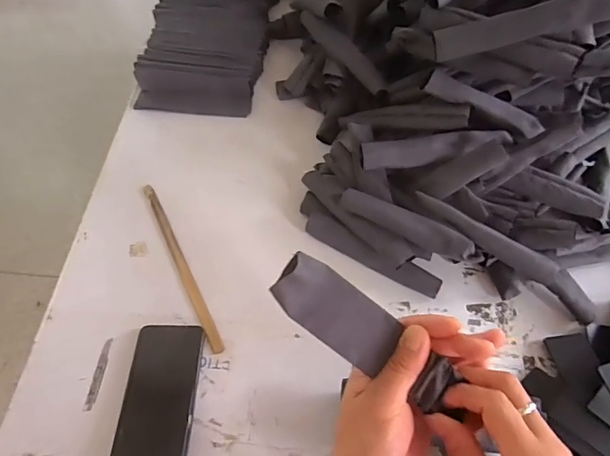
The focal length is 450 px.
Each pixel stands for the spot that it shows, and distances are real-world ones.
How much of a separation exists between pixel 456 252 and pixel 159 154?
449mm

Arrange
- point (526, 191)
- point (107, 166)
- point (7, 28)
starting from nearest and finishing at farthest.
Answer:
point (526, 191) → point (107, 166) → point (7, 28)

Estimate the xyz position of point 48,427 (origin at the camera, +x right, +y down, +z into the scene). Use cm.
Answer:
(-28.4, 22.1, 50.2)

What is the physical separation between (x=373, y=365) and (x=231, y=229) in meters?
0.330

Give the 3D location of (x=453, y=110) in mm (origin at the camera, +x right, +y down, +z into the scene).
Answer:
(187, -148, 568)

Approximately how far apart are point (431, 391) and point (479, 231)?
0.276 m

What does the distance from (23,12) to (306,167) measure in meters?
2.258

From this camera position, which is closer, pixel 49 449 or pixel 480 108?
pixel 49 449

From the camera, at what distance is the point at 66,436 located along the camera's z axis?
498 mm

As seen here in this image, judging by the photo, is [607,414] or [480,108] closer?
[607,414]

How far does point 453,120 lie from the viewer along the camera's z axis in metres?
0.570

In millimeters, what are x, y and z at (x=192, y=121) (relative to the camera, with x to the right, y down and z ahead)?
(-182, -171, 726)

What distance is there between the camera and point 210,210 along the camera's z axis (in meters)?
0.622

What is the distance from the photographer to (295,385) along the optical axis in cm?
51.6

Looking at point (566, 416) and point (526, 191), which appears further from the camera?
point (526, 191)

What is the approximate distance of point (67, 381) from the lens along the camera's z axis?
0.519 meters

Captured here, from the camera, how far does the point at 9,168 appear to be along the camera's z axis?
1.867 meters

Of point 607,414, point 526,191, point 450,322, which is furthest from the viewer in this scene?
point 526,191

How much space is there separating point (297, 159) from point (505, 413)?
0.464m

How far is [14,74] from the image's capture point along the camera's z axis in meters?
2.012

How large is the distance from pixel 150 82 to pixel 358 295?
580mm

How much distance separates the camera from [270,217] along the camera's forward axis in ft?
2.016

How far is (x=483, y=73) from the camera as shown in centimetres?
55.4
